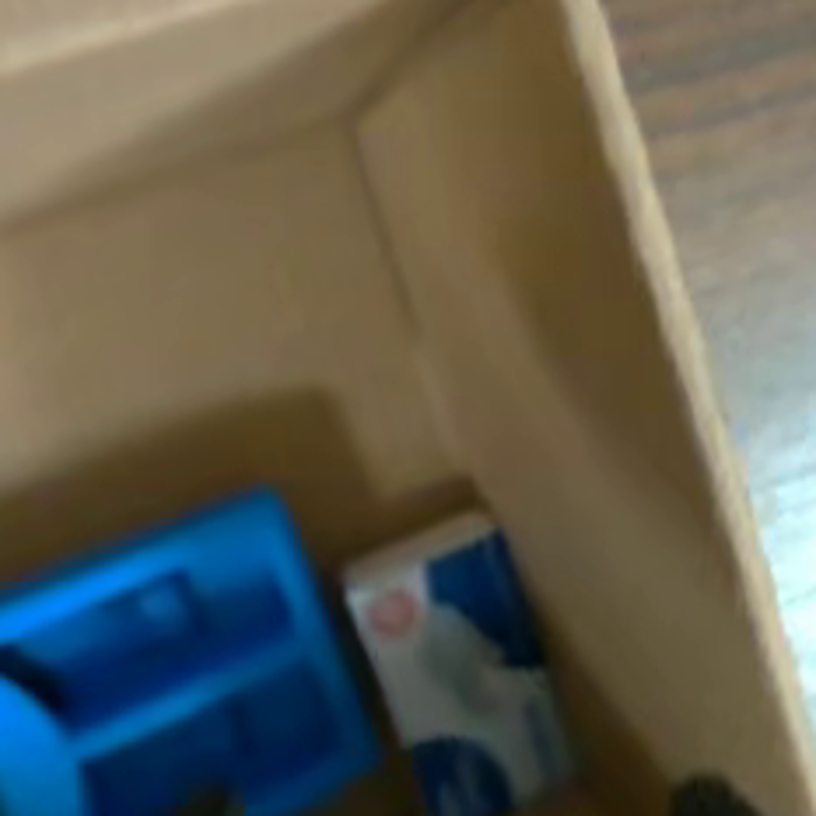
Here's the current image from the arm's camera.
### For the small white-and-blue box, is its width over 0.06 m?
no

